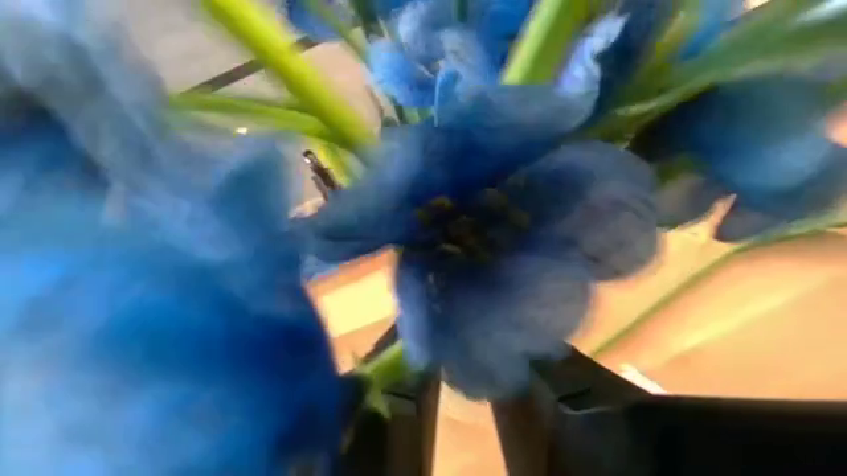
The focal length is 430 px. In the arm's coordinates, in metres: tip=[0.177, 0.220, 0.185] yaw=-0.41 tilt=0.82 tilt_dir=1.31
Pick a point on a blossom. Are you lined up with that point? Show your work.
Blossom: pixel (516, 212)
Going straight down, the gripper lands at: (466, 316)
Offset right in the picture ≈ 0.013 m
Offset up in the picture ≈ 0.011 m
Picture right, in the arm's axes = (cos(yaw), sin(yaw)) = (cos(-0.41), sin(-0.41)) = (0.917, -0.399)
Picture up, in the arm's axes = (-sin(yaw), cos(yaw)) = (0.399, 0.917)
Move = offset right × picture right + offset up × picture up = 0.013 × (0.917, -0.399) + 0.011 × (0.399, 0.917) = (0.016, 0.005) m
Target = tip + move = (0.177, 0.220) + (0.016, 0.005) = (0.193, 0.225) m
Length of the move = √(0.016² + 0.005²) = 0.017 m
Lined up (within 0.02 m)? 0.017 < 0.02, so yes
